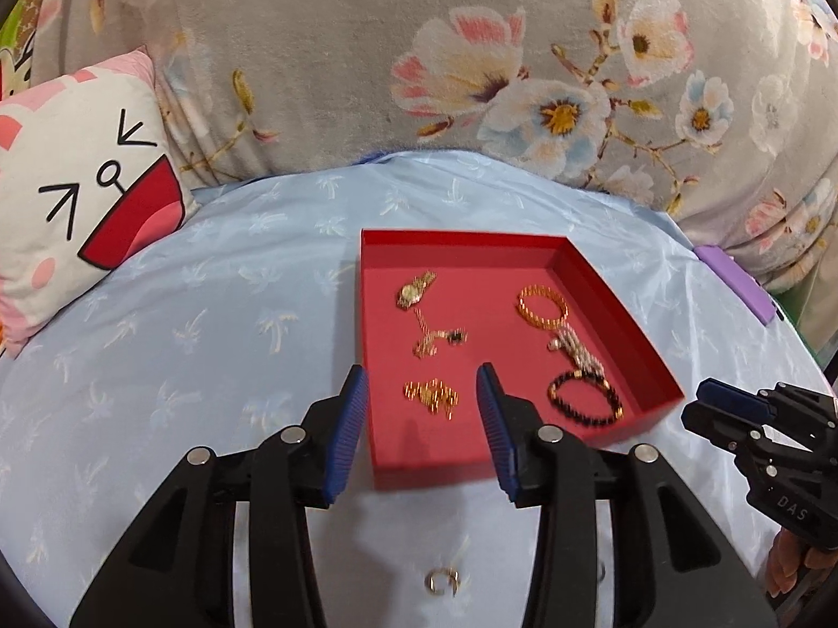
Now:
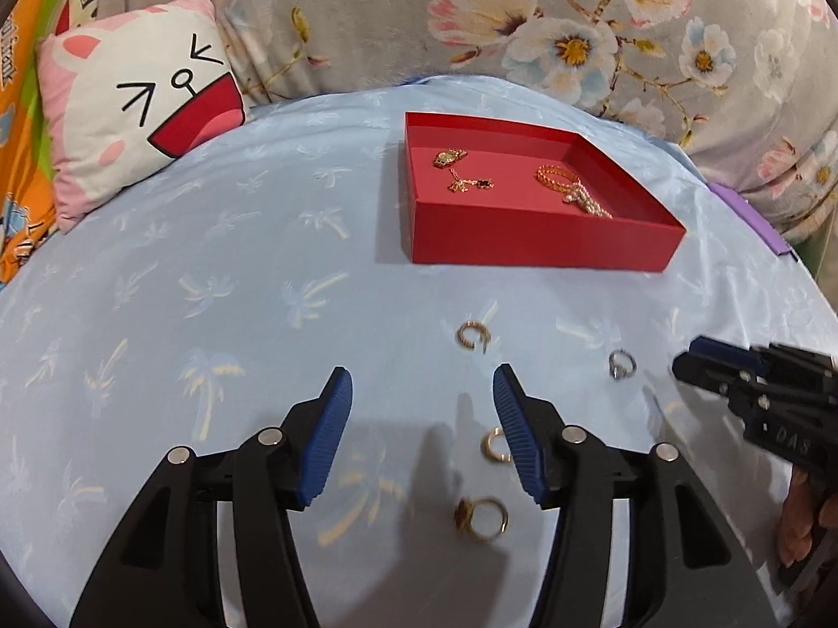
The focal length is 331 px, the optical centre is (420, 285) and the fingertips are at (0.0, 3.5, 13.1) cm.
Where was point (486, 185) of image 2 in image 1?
[458, 339]
